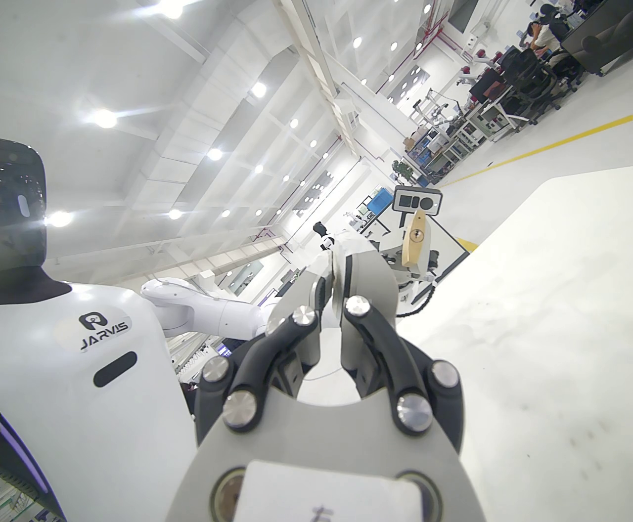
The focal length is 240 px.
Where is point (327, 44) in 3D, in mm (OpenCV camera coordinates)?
(105, -3713, 4118)

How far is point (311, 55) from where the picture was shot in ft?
12.123

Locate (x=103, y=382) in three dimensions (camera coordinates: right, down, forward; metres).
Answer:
(-0.308, 0.190, 0.301)

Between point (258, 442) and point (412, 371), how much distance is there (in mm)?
44

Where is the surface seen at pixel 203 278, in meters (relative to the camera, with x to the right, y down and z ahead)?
(-2.790, 0.691, 5.493)

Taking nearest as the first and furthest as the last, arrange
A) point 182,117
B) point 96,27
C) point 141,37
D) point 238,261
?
1. point 96,27
2. point 141,37
3. point 182,117
4. point 238,261

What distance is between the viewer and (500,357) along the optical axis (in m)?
0.339

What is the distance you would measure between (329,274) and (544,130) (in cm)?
473.8

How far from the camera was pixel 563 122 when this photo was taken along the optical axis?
277.6 cm

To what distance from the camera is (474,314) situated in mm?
461

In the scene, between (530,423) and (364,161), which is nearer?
(530,423)

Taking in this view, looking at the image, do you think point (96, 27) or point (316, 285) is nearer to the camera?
point (316, 285)

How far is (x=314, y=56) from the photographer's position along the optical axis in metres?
3.660

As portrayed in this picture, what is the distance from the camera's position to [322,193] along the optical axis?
6.892m

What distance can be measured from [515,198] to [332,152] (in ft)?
17.155

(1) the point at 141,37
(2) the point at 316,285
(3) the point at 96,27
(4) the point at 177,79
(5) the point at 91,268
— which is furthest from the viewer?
(5) the point at 91,268

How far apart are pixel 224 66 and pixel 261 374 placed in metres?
4.040

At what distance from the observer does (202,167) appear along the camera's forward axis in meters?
4.066

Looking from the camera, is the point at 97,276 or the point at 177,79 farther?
the point at 97,276

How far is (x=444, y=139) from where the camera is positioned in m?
6.023

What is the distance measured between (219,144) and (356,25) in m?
3.474

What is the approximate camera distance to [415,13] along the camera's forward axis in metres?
5.170

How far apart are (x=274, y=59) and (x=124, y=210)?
331.6 centimetres
